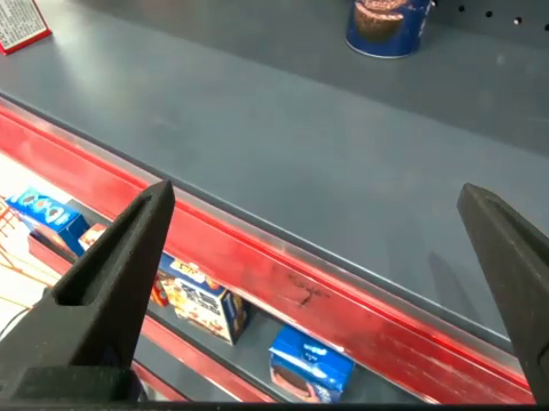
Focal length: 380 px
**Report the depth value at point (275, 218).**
about 18.4 cm

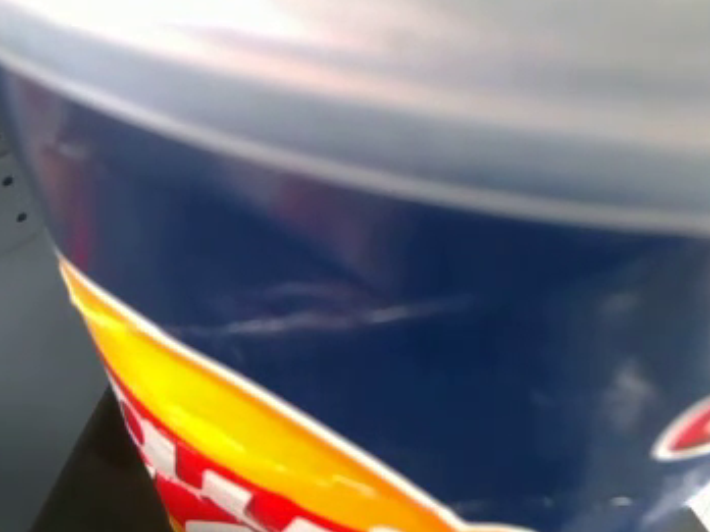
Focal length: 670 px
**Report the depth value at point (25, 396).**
about 25.3 cm

